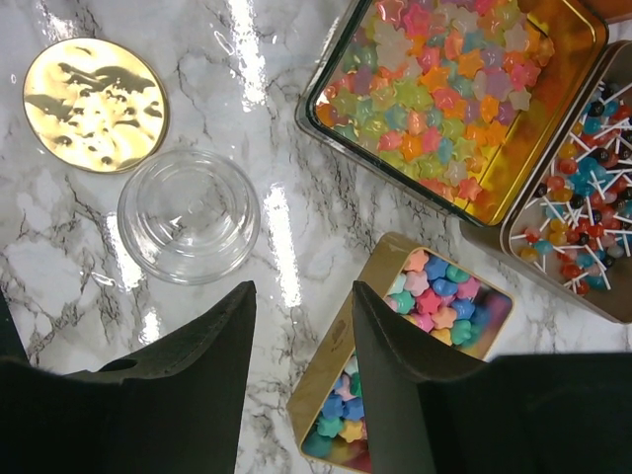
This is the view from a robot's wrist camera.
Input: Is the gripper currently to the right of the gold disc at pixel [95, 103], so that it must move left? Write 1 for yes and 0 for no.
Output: 1
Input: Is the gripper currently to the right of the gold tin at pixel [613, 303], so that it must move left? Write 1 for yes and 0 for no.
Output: 0
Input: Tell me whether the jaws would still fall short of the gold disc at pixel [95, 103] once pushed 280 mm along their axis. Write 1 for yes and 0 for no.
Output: 0
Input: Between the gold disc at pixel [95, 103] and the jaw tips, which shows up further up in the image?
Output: The gold disc at pixel [95, 103].
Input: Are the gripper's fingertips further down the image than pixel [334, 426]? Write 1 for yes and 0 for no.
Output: 0.
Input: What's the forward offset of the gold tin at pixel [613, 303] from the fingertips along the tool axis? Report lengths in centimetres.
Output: 10.6 cm.
